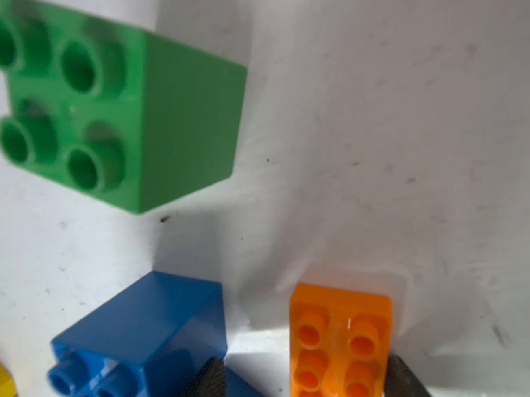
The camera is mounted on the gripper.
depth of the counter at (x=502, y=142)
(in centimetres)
The counter at (x=502, y=142) sits about 7 cm away.
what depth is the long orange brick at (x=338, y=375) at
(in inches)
I'd say 3 in.
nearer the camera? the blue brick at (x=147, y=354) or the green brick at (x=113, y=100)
The green brick is closer to the camera.
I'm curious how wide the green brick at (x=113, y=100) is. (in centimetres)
I'd put it at 3 cm.
